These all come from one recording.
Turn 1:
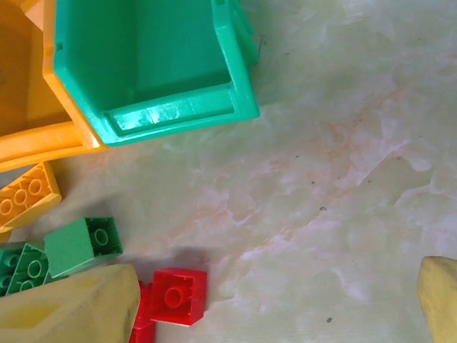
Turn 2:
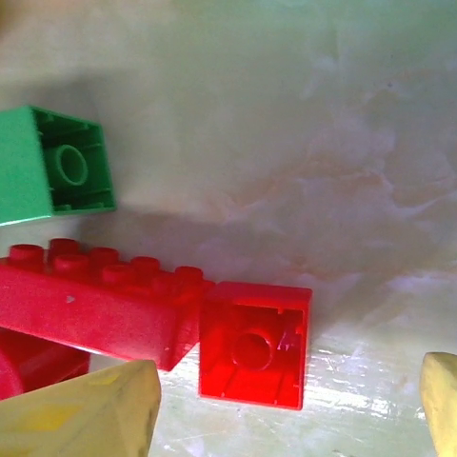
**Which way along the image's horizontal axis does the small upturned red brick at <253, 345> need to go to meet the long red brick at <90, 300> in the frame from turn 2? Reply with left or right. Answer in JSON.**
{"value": "left"}

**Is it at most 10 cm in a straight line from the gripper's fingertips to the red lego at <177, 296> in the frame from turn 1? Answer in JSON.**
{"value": false}

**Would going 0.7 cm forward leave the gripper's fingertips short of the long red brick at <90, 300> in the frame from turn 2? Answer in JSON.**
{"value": true}

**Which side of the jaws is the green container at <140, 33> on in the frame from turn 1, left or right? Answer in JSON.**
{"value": "left"}

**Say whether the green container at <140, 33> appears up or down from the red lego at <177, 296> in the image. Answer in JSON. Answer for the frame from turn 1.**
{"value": "up"}

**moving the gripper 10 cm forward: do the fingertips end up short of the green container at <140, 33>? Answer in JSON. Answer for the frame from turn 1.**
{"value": true}

